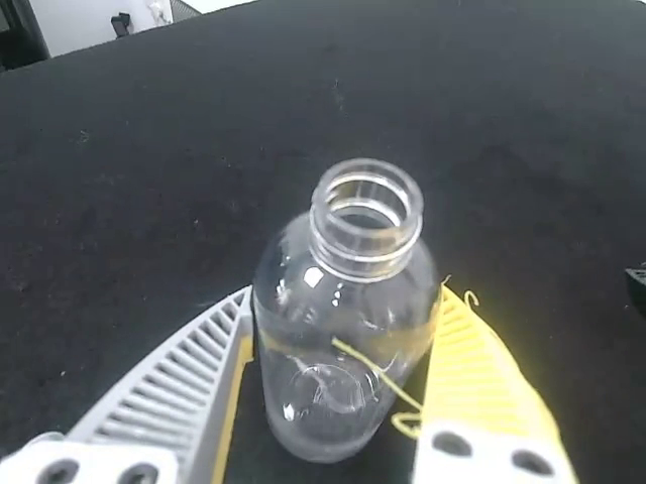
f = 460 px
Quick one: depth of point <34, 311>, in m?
~0.236m
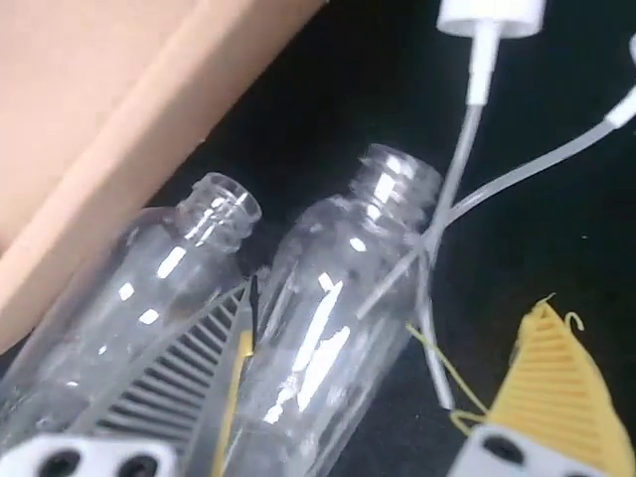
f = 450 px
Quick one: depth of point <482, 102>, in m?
~0.131m
